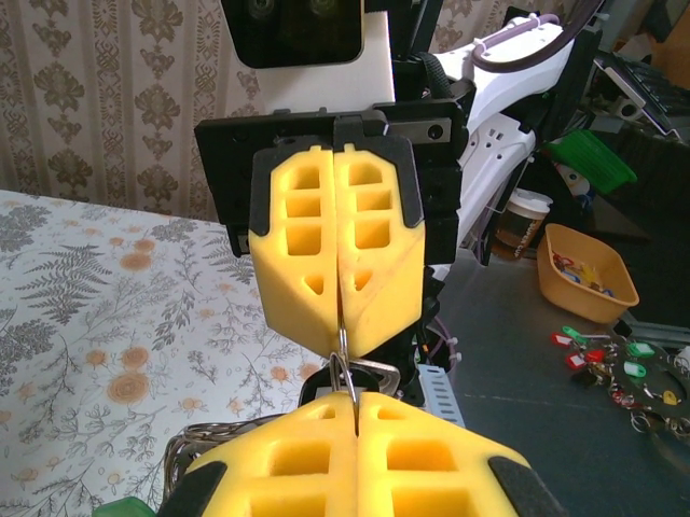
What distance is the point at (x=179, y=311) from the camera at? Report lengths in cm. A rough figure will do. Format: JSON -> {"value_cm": 54}
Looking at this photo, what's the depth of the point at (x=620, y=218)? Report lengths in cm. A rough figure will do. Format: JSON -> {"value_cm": 138}
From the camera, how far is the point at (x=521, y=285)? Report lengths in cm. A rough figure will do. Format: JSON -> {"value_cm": 80}
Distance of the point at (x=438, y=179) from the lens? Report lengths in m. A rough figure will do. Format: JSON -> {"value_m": 0.17}
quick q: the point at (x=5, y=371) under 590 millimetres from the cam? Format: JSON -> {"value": true}
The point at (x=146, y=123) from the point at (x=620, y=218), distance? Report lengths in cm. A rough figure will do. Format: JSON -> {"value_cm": 142}
